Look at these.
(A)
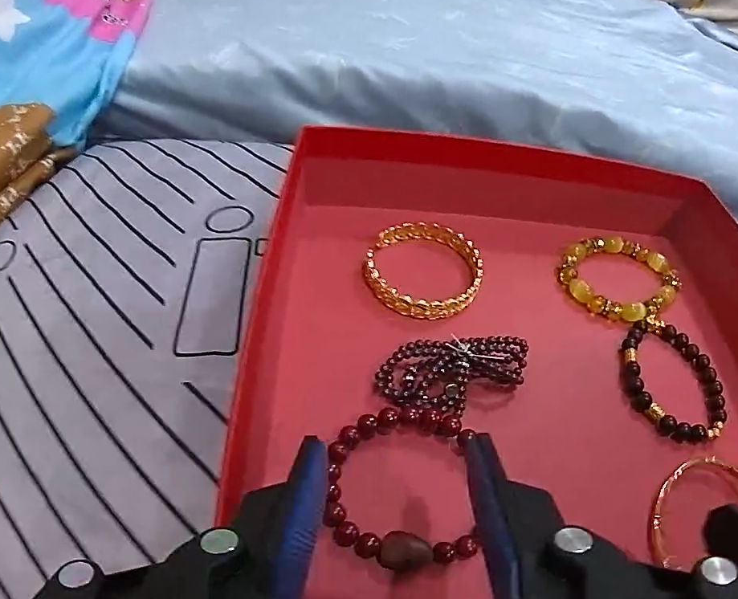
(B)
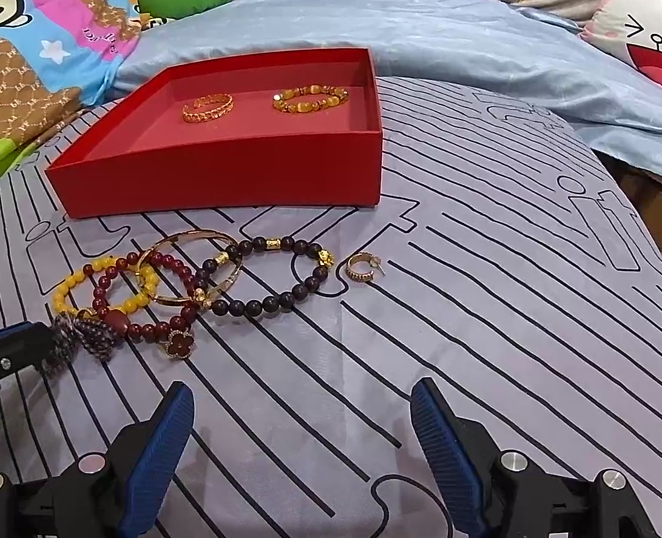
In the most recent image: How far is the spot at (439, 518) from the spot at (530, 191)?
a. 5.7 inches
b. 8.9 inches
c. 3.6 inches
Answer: b
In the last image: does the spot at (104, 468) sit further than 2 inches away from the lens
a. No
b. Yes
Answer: b
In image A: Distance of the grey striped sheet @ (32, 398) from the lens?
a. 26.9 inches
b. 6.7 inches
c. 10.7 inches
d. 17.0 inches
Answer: b
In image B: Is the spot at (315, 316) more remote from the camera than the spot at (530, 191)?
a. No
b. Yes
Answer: a
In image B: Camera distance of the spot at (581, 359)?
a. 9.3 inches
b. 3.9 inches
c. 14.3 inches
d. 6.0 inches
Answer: d
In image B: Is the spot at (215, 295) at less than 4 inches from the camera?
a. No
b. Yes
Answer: a
